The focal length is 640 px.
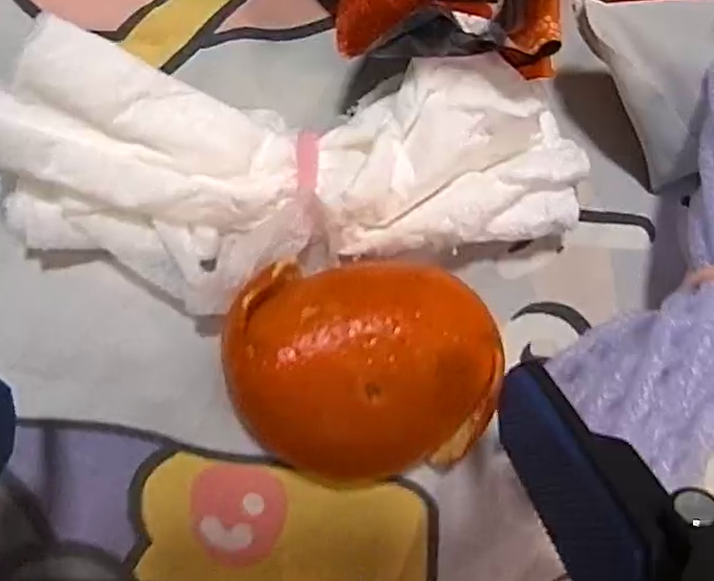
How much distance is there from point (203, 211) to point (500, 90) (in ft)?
0.256

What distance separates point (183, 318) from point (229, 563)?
0.059m

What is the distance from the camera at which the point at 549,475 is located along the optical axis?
102 mm

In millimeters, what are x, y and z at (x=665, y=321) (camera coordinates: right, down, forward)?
(67, 8, 128)

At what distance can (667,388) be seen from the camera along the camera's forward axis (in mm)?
121

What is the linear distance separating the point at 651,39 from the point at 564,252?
0.066m

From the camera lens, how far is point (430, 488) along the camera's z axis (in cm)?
14.8

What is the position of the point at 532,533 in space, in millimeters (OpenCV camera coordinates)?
(45, 61, 150)

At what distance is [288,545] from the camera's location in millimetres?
140

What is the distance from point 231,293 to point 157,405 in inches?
1.24

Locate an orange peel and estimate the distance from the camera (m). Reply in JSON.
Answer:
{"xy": [360, 370], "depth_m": 0.124}

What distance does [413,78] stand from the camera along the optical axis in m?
0.149

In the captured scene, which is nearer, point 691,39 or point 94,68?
point 94,68

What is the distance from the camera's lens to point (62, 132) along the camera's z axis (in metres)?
0.123

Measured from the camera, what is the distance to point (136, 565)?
0.432ft

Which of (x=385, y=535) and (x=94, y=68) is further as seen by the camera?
(x=385, y=535)

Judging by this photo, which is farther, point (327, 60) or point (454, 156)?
point (327, 60)

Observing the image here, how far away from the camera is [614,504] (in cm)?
8.3
